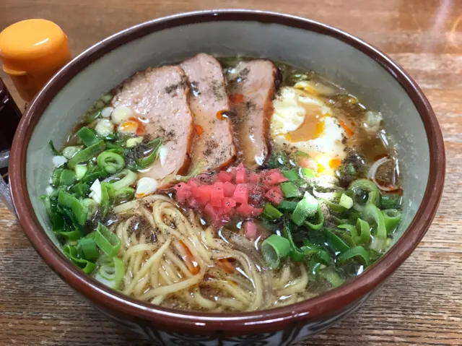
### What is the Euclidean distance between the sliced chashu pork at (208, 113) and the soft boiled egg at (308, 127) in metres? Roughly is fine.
0.05 m

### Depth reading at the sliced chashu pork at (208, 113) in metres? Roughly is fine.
0.34 m

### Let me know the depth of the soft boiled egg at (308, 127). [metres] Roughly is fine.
0.34 m

